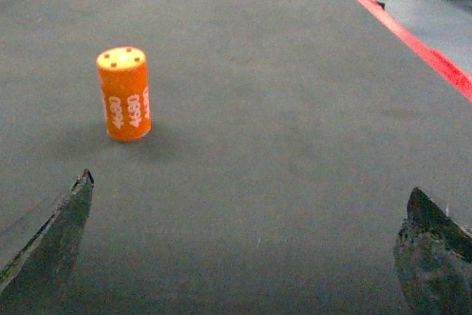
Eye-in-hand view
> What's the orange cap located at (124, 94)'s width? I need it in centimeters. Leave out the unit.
4.2
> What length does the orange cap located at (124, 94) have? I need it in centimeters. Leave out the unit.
9.2
